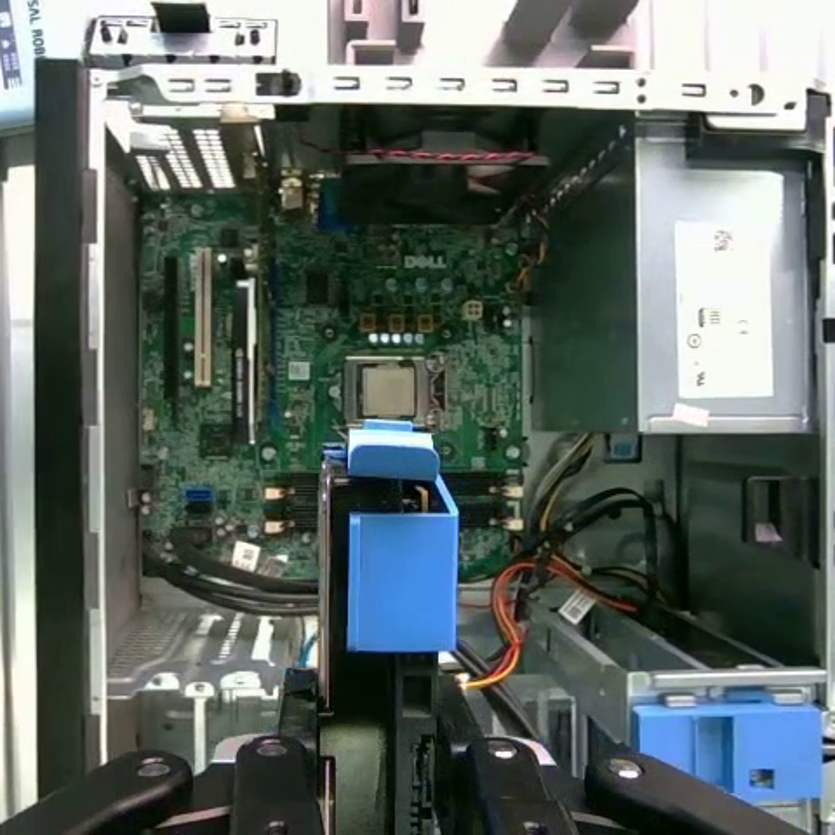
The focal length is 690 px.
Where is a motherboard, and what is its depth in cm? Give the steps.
Pixel: (296, 326)
Opposite edges: (143, 377), (521, 377)
Size in the image = 521 - 143 = 378 px
Actual size ≈ 24.0 cm
Distance from the camera = focal length * actual size / size in the image = 690 * 24.0 / 378 = 43.8 cm
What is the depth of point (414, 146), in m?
0.30
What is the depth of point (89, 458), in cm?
28.3
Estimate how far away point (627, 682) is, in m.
0.30
